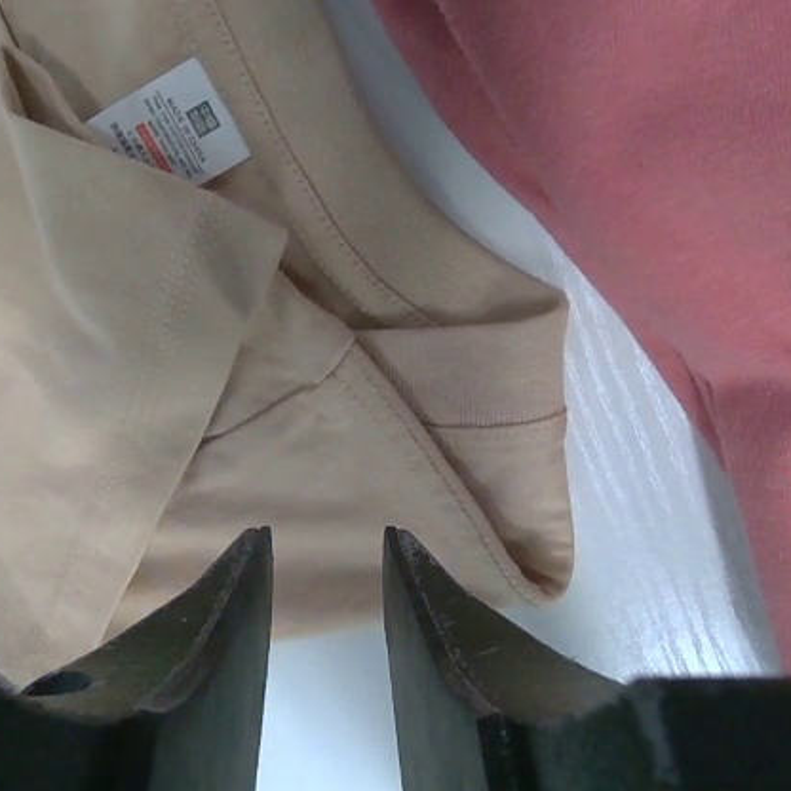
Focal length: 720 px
[request] Tell me how far into the scene the tan cloth sits, measured from the camera.
[A] 0.192 metres
[B] 0.132 metres
[C] 0.091 metres
[D] 0.063 metres
[reply] A
[request] What would you say the width of the white label is?
[A] 0.055 metres
[B] 0.025 metres
[reply] B
[request] How far is the white label from me, looking through this camera?
[A] 0.829 metres
[B] 1.822 metres
[C] 0.172 metres
[D] 0.377 metres
[reply] C
